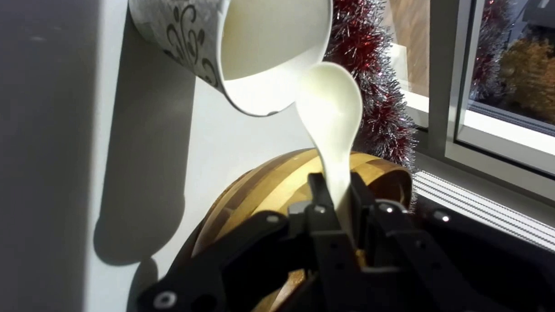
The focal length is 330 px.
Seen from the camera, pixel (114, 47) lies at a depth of 226 mm.
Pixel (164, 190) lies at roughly 307 mm from the camera.
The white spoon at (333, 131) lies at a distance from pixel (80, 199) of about 201 mm.
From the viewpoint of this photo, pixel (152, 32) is 203 mm away.
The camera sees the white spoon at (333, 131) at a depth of 168 mm.
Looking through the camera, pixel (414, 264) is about 89 mm away.
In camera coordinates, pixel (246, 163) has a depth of 374 mm.
